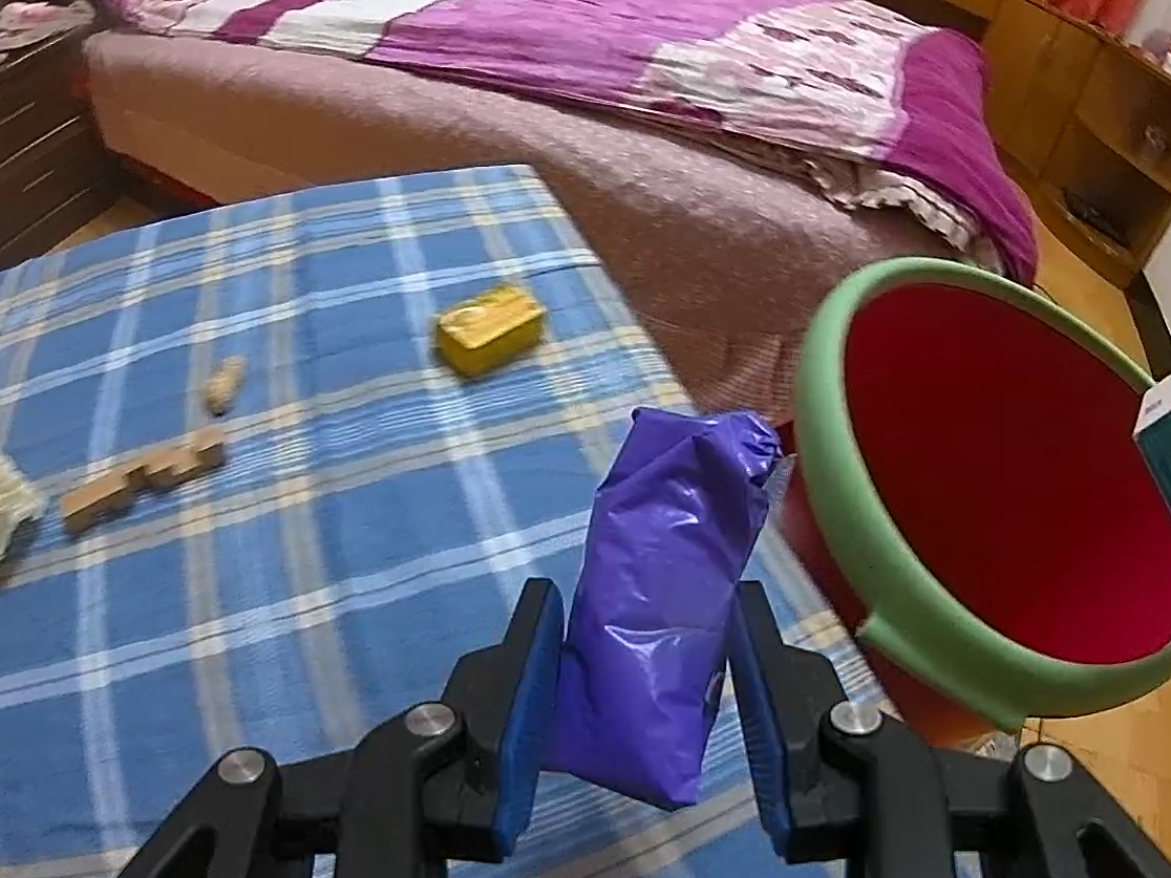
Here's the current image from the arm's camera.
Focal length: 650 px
Operator: In the picture, is the peanut further left or further right than the yellow block seen at (490, 337)?
Robot: left
Operator: To head to the peanut, should the crumpled purple plastic bag seen at (669, 579) move down or up in the image?
Robot: up
Operator: Quick one: in the image, is the yellow block seen at (490, 337) down or up from the crumpled purple plastic bag seen at (669, 579)?
Robot: up
Operator: depth check: moving the crumpled purple plastic bag seen at (669, 579) to the yellow block seen at (490, 337), does it go closer to the camera or farther from it?
Robot: farther
Operator: Imagine the robot picked up the peanut and placed it at the crumpled purple plastic bag seen at (669, 579). Would it have moved the object closer to the camera or farther from the camera?
Robot: closer
Operator: Direction check: does moving the peanut to the crumpled purple plastic bag seen at (669, 579) mean going left or right in the image?
Robot: right
